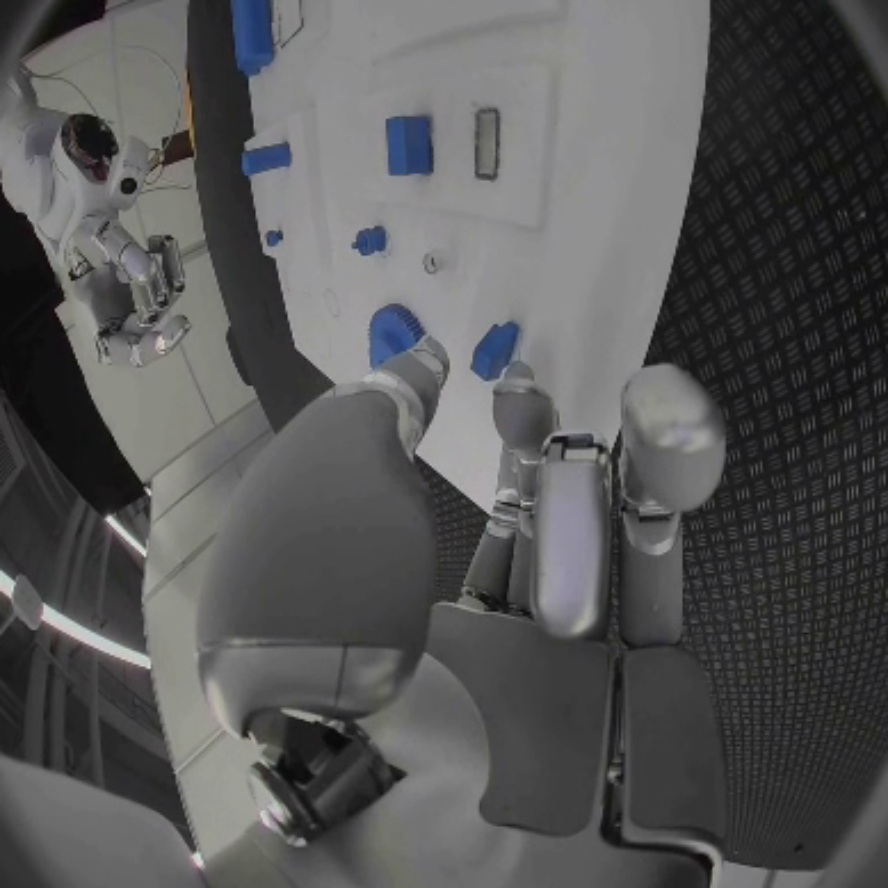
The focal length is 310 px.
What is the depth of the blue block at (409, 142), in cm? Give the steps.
True size ≈ 2.1 cm
Endpoints: (409, 117), (409, 174)
Size in the image = 174 - 117 = 57 px
Depth = focal length · true size / size in the image = 310 · 2.1 / 57 = 11.4 cm
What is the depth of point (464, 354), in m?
0.173
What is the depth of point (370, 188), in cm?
15.7
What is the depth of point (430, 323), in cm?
18.2
